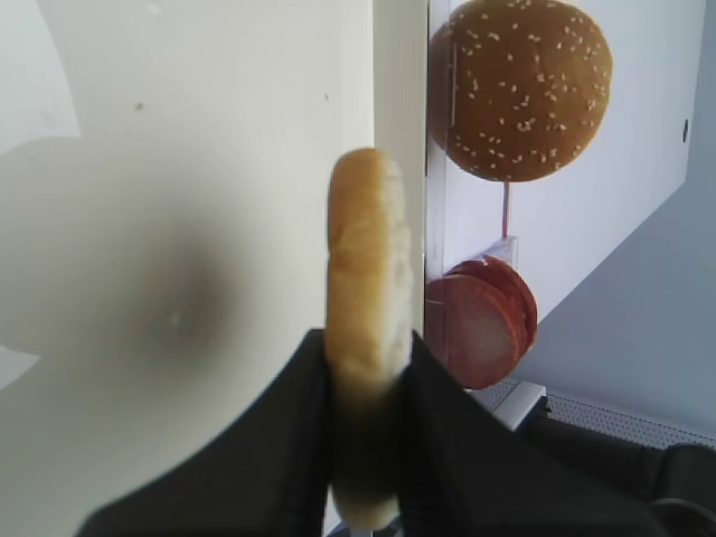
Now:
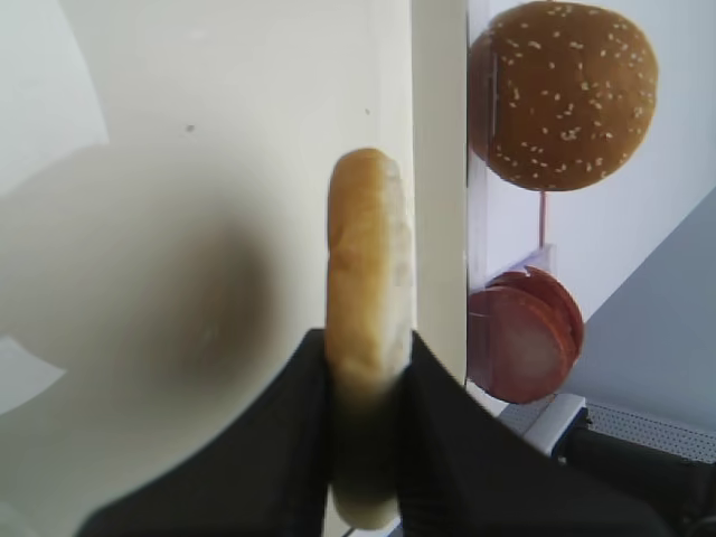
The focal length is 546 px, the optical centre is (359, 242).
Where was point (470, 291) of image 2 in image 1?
[428, 279]
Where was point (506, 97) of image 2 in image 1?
[465, 88]
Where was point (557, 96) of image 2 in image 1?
[514, 88]
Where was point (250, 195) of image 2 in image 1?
[202, 176]
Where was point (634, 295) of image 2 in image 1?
[600, 289]
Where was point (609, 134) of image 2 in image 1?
[563, 126]
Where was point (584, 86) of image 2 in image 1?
[540, 78]
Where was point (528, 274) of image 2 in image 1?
[486, 263]
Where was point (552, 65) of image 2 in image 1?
[510, 57]
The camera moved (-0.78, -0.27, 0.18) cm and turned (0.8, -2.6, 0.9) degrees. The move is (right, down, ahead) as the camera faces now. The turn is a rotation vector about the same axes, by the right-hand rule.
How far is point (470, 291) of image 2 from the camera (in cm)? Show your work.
In image 1: (428, 279)
Lens distortion: small
Without the rotation = (428, 279) rotated by (-0.8, 2.6, -0.9) degrees = (454, 286)
Disparity in x = 454 − 470 = -16 px
Pixels from centre = 454 − 359 = 95 px
Depth = (focal length × move right − pixels from centre × move ahead) ÷ disparity = (546 × (-0.78) − 95 × 0.18) ÷ (-16) = (-425.88 − 17.1) ÷ (-16) = -442.98 ÷ (-16) = 27.7 cm
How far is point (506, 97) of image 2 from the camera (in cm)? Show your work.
In image 1: (465, 88)
Lens distortion: small
Without the rotation = (465, 88) rotated by (-0.8, 2.6, -0.9) degrees = (488, 93)
Disparity in x = 488 − 506 = -18 px
Pixels from centre = 488 − 359 = 129 px
Depth = (focal length × move right − pixels from centre × move ahead) ÷ disparity = (546 × (-0.78) − 129 × 0.18) ÷ (-18) = (-425.88 − 23.22) ÷ (-18) = -449.1 ÷ (-18) = 25.0 cm
